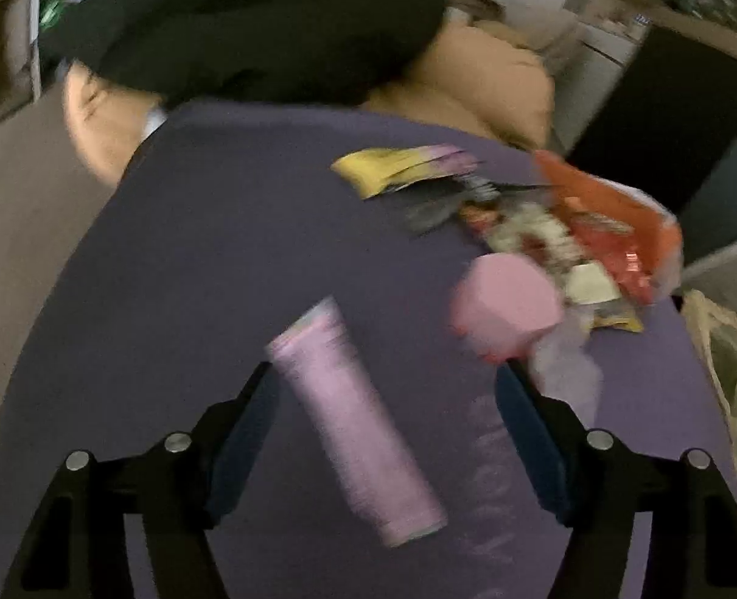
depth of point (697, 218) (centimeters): 39
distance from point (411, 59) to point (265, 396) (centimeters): 59
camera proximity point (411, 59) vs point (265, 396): point (265, 396)
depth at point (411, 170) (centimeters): 29
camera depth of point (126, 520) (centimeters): 11
